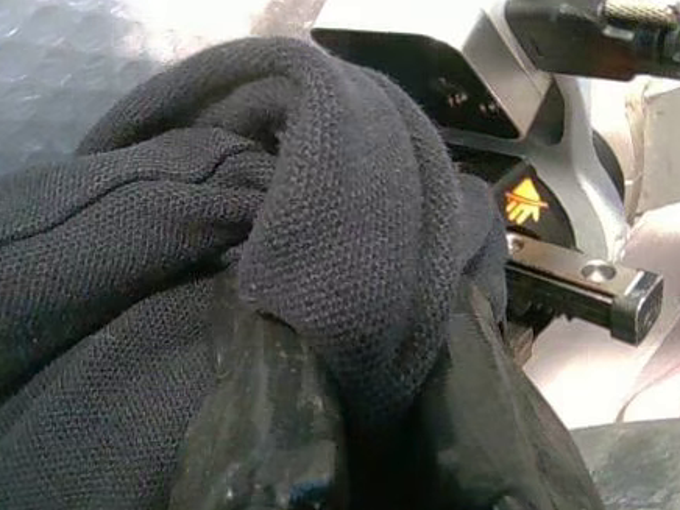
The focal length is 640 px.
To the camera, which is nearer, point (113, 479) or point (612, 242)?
point (113, 479)

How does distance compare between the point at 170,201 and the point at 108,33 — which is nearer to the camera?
the point at 170,201

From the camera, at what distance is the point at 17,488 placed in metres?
0.078

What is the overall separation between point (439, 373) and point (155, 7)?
0.323ft

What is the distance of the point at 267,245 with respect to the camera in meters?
0.065

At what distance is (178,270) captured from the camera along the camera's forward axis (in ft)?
0.291

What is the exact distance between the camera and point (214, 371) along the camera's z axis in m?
0.080

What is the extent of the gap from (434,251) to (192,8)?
9.2 cm

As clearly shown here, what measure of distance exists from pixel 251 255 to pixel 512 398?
0.097 ft

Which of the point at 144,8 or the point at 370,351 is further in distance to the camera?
the point at 144,8

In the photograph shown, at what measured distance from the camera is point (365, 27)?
0.115 m

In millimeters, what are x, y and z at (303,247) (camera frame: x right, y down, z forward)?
(-4, -1, 64)

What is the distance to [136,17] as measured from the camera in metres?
0.123

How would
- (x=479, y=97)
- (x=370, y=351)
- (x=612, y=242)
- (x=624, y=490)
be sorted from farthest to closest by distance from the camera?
(x=624, y=490), (x=612, y=242), (x=479, y=97), (x=370, y=351)

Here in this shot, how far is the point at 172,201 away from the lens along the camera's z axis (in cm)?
8.5

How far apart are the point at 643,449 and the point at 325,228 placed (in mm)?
266

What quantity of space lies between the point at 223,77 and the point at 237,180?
0.65 inches

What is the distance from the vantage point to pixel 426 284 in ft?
0.222

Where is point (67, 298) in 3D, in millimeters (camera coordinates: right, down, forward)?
(-36, 6, 82)

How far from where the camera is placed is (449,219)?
0.238 feet

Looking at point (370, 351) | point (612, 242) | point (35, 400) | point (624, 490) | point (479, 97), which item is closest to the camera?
point (370, 351)

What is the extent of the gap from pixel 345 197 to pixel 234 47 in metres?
0.042

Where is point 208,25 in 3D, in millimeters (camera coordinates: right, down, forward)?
(-30, -52, 139)
